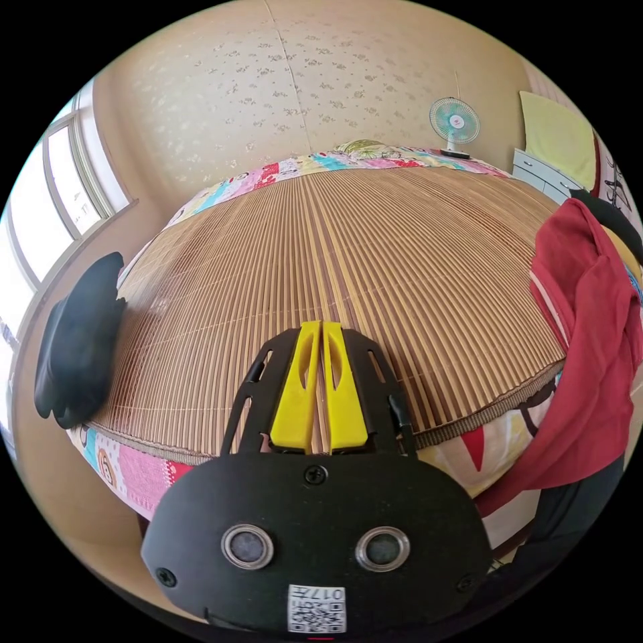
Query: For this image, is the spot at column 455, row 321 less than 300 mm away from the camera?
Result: yes
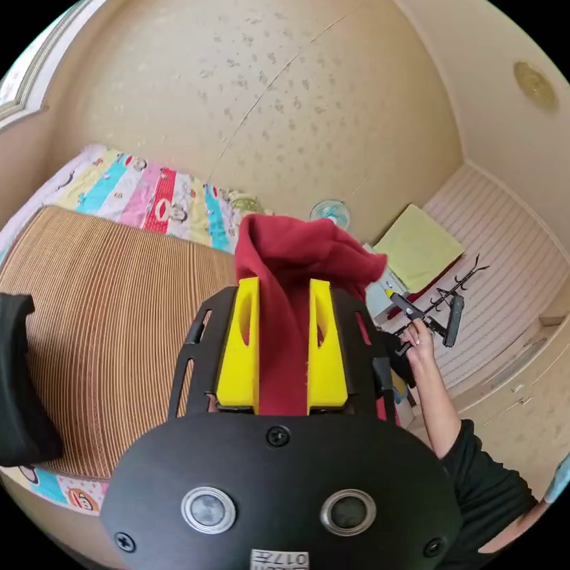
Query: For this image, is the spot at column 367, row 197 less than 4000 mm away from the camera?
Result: yes
